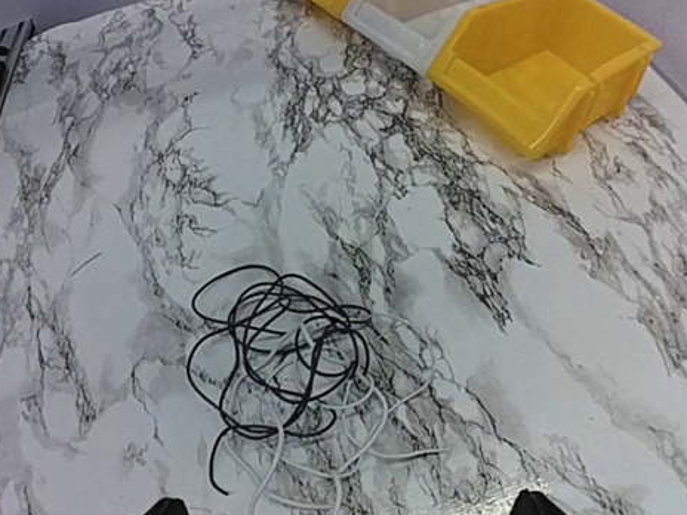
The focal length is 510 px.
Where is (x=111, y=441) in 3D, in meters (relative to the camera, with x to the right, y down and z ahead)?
(-0.138, 0.109, 0.270)

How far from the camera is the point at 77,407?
0.281m

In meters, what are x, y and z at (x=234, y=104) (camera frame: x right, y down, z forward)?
(-0.097, -0.136, 0.434)

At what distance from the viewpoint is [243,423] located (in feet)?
0.908

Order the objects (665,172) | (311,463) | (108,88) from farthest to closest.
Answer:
(108,88), (665,172), (311,463)

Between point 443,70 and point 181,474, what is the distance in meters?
0.350

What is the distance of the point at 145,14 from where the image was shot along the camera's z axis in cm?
55.1

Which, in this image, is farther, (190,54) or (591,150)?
(190,54)

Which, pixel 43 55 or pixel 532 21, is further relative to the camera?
pixel 43 55

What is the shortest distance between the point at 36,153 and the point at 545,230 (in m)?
0.447

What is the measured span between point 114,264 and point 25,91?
12.05 inches

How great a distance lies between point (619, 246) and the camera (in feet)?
1.112

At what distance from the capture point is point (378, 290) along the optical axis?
32.5 cm

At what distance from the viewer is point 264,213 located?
1.186ft

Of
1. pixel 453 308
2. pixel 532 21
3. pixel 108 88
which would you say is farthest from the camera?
pixel 108 88

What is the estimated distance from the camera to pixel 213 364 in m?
0.298

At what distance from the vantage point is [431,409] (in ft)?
0.918

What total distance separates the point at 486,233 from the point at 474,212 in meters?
0.019

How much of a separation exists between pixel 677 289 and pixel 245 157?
1.132 ft

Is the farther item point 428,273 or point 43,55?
point 43,55

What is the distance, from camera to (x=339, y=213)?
1.181 ft

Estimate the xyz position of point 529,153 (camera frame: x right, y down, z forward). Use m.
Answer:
(0.137, -0.077, 0.356)

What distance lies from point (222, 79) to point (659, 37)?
0.486m
